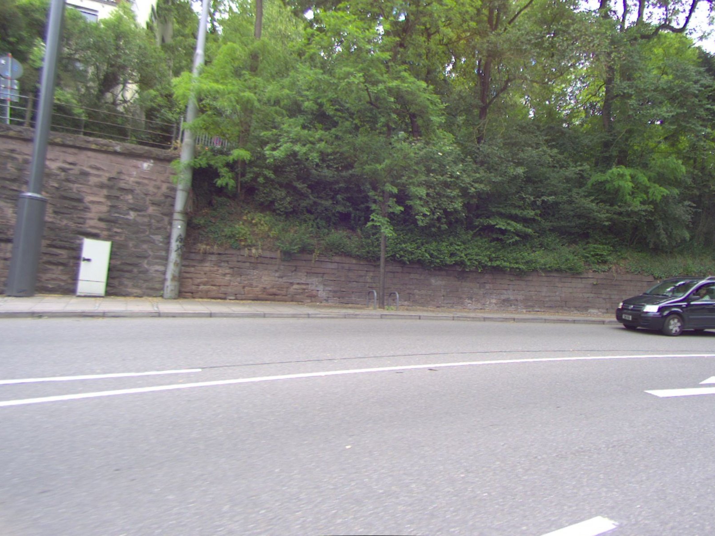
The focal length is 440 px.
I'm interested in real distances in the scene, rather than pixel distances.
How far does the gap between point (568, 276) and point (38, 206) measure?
17035 mm

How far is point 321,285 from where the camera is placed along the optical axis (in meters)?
14.5

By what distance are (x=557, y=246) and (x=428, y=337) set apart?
446 inches

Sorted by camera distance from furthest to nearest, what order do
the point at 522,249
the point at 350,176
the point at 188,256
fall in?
the point at 522,249
the point at 350,176
the point at 188,256

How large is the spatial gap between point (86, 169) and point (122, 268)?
8.73 feet

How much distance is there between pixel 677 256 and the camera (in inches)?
699

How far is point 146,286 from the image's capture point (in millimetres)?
12299

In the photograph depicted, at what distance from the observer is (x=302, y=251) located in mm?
14324

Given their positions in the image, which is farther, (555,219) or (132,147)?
(555,219)

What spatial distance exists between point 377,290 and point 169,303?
7165 mm

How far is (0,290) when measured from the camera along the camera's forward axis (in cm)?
1077

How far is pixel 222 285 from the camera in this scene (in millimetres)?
13333

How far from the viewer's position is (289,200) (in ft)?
48.9

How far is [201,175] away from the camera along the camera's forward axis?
1410 cm

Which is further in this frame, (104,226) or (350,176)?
(350,176)

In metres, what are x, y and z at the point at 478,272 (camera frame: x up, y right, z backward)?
(-0.16, 4.52, -16.27)

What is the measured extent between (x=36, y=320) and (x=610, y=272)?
18.1 m

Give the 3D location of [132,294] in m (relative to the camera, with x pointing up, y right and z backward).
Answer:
(-0.67, -5.99, -11.94)

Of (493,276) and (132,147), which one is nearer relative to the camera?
(132,147)

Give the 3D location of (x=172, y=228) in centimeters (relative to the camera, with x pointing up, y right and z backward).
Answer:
(104, -514, -1243)

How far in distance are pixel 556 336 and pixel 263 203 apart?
10116 millimetres

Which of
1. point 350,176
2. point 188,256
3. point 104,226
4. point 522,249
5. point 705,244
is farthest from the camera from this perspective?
point 705,244

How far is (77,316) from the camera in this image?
8079 millimetres
